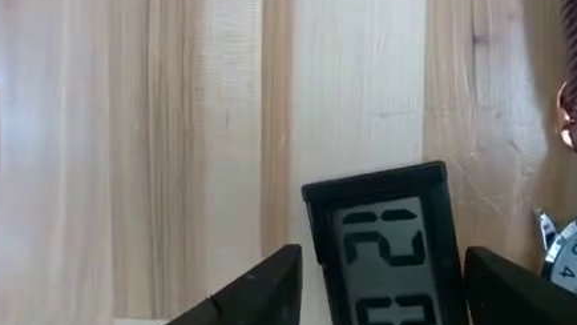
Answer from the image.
- If the robot kept only the right half of the image, would the black digital clock still be visible? Format: JSON
- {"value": "yes"}
- To set a cup down as far from the black digital clock as possible, which side of the image should it go on, left or right? Format: JSON
- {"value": "left"}
